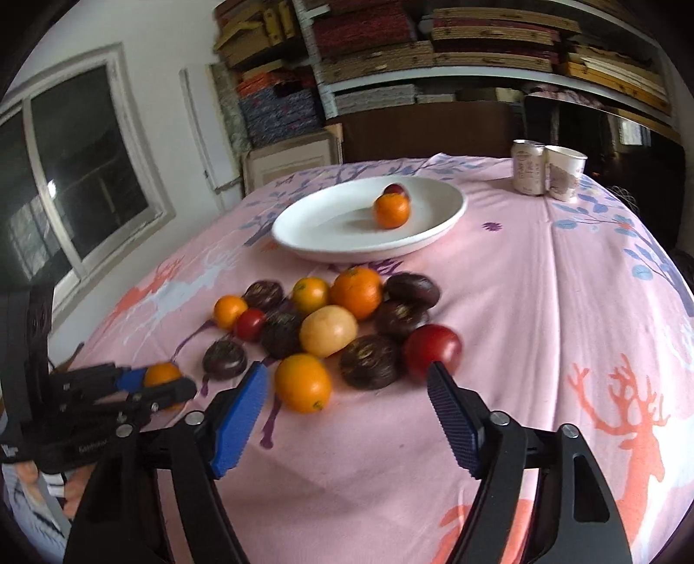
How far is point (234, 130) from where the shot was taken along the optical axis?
1315mm

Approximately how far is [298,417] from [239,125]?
176.5cm

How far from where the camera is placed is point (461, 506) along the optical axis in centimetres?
9.6

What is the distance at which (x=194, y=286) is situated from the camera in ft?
1.117

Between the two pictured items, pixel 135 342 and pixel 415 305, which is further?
pixel 135 342

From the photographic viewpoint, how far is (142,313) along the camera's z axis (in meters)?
0.318

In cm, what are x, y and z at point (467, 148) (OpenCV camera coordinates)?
(51.5, -64.2, 95.0)

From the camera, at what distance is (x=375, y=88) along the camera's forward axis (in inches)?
39.84

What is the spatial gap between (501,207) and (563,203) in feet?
0.405

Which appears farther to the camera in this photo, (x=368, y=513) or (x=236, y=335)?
(x=236, y=335)

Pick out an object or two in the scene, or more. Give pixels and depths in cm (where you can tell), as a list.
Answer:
- small orange (302, 382): 15.5 cm
- dark window (82, 173)

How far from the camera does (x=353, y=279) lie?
0.211 metres

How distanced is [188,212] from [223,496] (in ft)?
4.832

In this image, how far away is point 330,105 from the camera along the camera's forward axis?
1.094 meters

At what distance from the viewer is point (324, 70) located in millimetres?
949

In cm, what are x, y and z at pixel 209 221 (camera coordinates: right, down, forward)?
(-80.5, -43.0, 135.1)

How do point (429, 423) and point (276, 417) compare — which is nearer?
point (429, 423)

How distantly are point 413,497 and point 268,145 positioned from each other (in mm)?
1672
